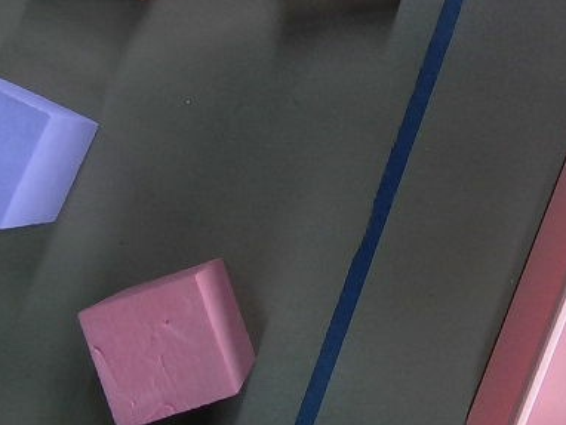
what depth is the surface at (418, 102) at
(Unit: centimeters) No need to be exact. Answer: 37 cm
How far away from the viewer does the surface at (113, 61) sit (centimeters)? No need to be exact. Answer: 39 cm
What's the depth of the surface at (190, 255) in this frame (centimeters)? No need to be exact. Answer: 38 cm
